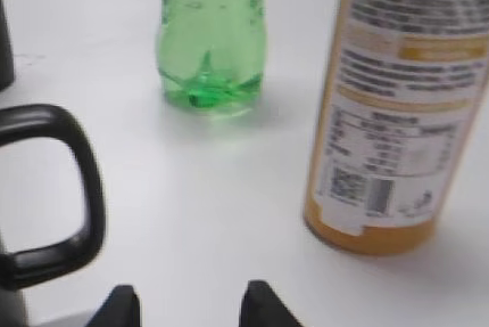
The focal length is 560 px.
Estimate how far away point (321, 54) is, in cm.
34.7
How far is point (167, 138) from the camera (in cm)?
27.5
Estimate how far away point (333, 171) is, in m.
0.193
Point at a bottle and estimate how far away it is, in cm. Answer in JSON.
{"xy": [212, 40], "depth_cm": 27.9}
